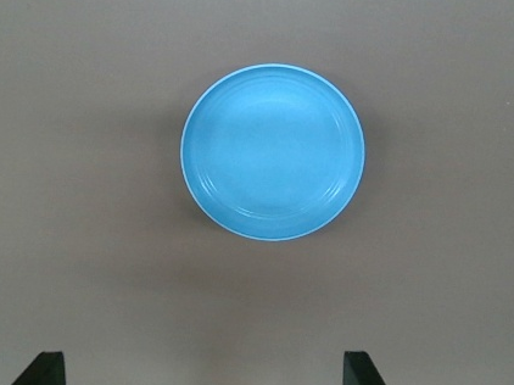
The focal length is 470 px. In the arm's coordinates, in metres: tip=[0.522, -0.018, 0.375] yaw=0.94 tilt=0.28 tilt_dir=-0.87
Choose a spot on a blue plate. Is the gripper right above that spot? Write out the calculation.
Blue plate: pixel (274, 154)
Where the gripper would land: (247, 117)
Error right in the image ≈ 0.028 m
Error up in the image ≈ -0.042 m
Image right, in the arm's axes = (cos(yaw), sin(yaw)) = (cos(0.94), sin(0.94)) = (0.590, 0.808)
Image up, in the arm's axes = (-sin(yaw), cos(yaw)) = (-0.808, 0.590)
Move = error right × image right + error up × image up = 0.028 × (0.590, 0.808) + (-0.042) × (-0.808, 0.590) = (0.050, -0.002) m
New position = tip + move = (0.522, -0.018) + (0.050, -0.002) = (0.572, -0.020) m
Length of the move = √(0.050² + (-0.002)²) = 0.050 m
Lined up (within 0.02 m)? 0.050 ≥ 0.02, so no
